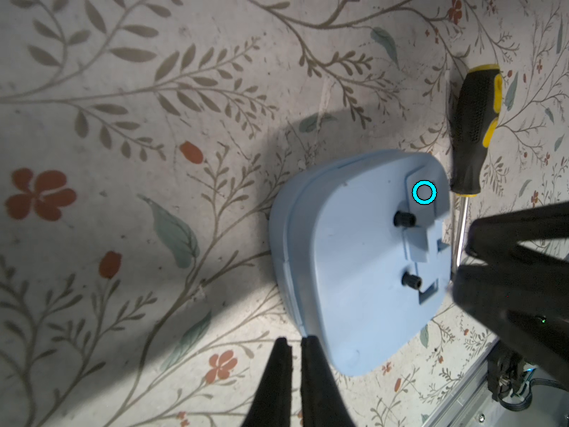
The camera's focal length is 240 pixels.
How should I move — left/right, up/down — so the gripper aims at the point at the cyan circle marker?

5.7 centimeters right, 4.9 centimeters up

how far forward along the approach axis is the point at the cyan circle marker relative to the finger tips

3.5 centimeters

